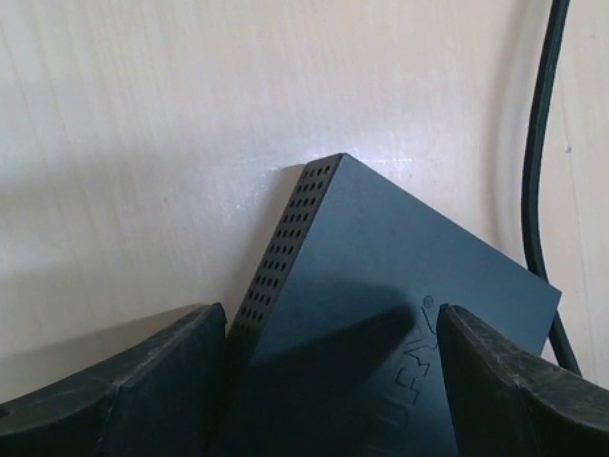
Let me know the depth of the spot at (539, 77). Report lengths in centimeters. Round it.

20 cm

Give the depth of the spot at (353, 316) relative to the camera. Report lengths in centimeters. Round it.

14 cm

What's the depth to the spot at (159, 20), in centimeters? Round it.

15 cm

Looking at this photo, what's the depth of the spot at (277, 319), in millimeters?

135 mm

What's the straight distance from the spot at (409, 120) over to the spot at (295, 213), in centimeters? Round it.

6 cm

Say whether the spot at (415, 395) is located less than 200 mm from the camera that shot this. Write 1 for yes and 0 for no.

1

